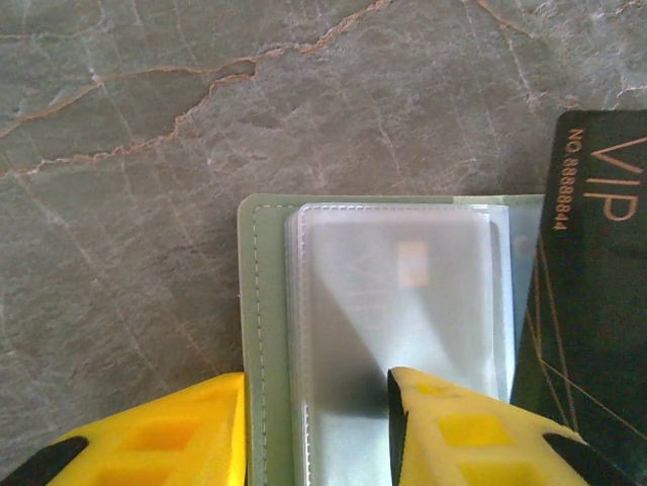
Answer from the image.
Question: Were the dark VIP card located at (x=580, y=377) exchanged with an item placed at the very middle of the picture, in which direction, left or right, would the dark VIP card located at (x=580, y=377) be carried?
Answer: left

Question: If this image loads line by line from the top down, which of the sage-green wallet or the dark VIP card located at (x=580, y=377) appears on screen first?
Answer: the sage-green wallet

Question: Taking the top-left corner as the origin, which would have the minimum y pixel coordinate, the dark VIP card located at (x=580, y=377) or the sage-green wallet?
Answer: the sage-green wallet

Question: From the camera's view, can you rule out the dark VIP card located at (x=580, y=377) being to the left of the sage-green wallet?
Answer: yes

